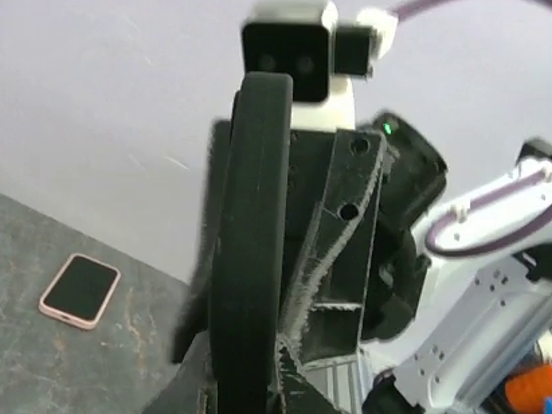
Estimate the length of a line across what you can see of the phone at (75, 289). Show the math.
Real span ≈ 7.8 cm
Edges: (54, 279), (106, 304)
Span in the image = √((106 − 54)² + (304 − 279)²) = 58 px
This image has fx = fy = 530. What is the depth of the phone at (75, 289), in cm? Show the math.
Distance from the camera = focal length × real span / span in the image = 530 × 7.8 / 58 = 71.3 cm
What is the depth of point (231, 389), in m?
0.101
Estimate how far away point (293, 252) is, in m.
0.241
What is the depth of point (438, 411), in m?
0.591
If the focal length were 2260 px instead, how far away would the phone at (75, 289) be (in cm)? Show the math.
Distance from the camera = focal length × real span / span in the image = 2260 × 7.8 / 58 = 303.9 cm
